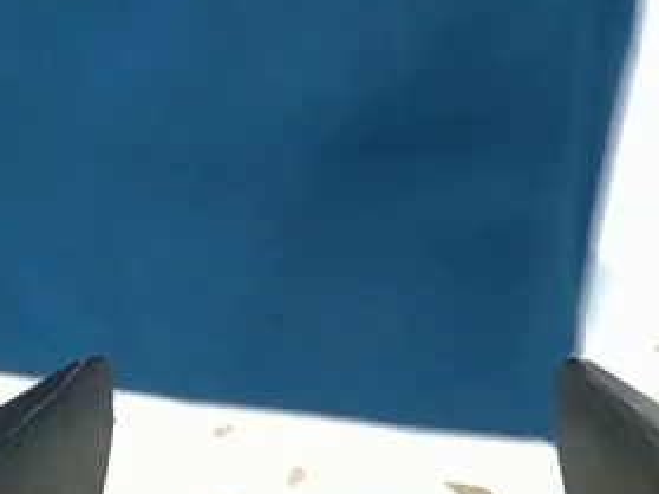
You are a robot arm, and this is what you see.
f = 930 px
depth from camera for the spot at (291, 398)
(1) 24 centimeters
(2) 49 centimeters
(1) 24 centimeters
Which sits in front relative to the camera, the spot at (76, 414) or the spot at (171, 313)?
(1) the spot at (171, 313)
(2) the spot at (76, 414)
(2) the spot at (76, 414)
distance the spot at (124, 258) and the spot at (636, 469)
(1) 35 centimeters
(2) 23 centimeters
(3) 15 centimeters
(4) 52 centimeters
(3) 15 centimeters
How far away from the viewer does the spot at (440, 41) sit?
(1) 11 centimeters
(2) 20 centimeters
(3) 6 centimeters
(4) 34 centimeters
(2) 20 centimeters
